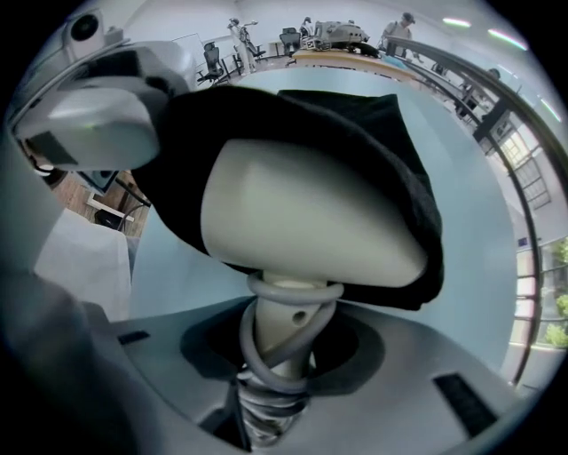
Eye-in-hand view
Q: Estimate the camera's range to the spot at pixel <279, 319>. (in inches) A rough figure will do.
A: Depth: 3 inches.
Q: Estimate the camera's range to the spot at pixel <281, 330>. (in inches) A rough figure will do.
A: Depth: 3 inches.
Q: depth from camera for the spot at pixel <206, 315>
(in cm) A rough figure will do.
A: About 6 centimetres.
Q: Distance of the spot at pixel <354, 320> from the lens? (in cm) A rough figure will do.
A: Looks like 6 centimetres.
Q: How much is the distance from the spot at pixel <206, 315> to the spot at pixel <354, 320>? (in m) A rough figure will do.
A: Roughly 0.08 metres.
